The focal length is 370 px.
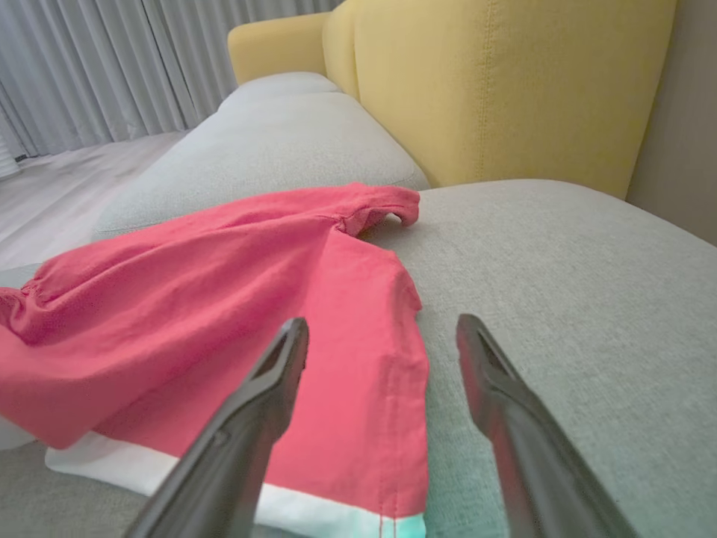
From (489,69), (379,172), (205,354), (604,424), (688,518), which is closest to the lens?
(688,518)

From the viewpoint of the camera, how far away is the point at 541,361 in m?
0.185

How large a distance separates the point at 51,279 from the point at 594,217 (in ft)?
1.397

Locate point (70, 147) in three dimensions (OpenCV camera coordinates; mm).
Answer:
(-2442, -1028, 3268)

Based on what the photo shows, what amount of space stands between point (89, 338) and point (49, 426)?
0.183ft

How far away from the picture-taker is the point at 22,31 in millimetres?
2858

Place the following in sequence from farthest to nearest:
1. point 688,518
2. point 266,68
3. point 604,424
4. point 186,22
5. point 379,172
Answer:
point 186,22 > point 266,68 > point 379,172 > point 604,424 > point 688,518

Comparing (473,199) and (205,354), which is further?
(473,199)

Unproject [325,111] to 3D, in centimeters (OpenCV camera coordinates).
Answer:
(-8.9, -42.6, 104.2)

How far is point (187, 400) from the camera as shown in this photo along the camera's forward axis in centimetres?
18.2

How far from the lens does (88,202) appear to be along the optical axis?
74.13 inches

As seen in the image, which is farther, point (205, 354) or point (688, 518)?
point (205, 354)

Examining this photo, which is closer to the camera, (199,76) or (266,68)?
(266,68)

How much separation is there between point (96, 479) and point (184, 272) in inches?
4.38

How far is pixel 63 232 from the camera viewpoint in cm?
156.4

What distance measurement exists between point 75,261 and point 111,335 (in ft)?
0.320

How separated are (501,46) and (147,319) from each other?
1.703ft

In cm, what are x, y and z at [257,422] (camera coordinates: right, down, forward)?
(-2.0, 3.1, 7.2)

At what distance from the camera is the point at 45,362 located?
6.25 inches

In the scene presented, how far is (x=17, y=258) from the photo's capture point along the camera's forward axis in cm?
140.5

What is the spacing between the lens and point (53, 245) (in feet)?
4.789

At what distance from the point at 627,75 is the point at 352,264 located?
1.797 feet

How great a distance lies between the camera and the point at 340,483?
132mm
